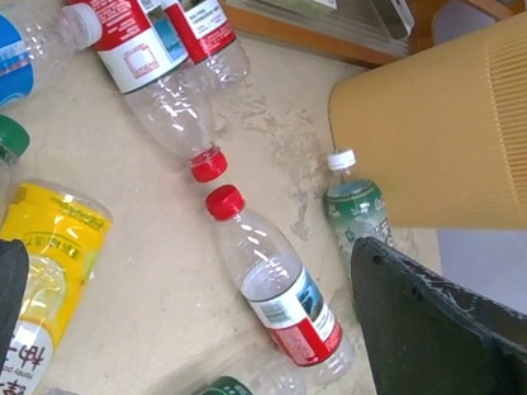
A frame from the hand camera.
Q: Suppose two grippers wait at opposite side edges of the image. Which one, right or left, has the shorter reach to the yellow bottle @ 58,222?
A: Left
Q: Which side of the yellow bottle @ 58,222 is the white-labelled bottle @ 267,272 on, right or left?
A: Right
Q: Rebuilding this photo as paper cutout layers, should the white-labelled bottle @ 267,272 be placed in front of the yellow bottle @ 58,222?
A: No
